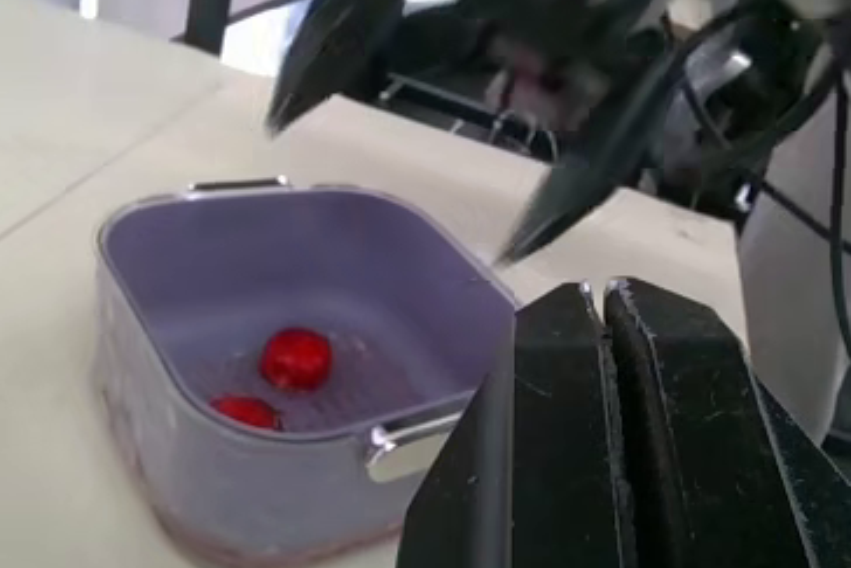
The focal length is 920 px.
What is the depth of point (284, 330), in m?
0.390
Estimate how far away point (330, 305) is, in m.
0.432
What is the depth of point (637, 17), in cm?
25.9
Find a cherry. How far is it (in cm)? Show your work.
Location: (298, 354)
Opposite edges: (260, 359), (330, 359)
Size in pixels = 330 - 260 = 70 px
Real size ~ 2.9 cm
Distance from the camera = focal length * real size / size in pixels = 920 * 2.9 / 70 = 38.1 cm
